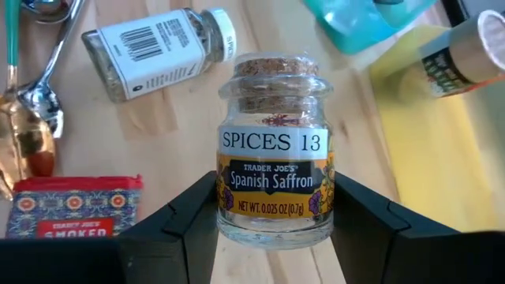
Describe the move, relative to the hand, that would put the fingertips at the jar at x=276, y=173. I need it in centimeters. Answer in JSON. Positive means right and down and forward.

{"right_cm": -0.3, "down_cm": -2.1, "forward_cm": -3.0}

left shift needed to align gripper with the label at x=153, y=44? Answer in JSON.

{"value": true}

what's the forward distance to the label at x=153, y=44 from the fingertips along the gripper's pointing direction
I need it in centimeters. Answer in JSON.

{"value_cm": 10.0}

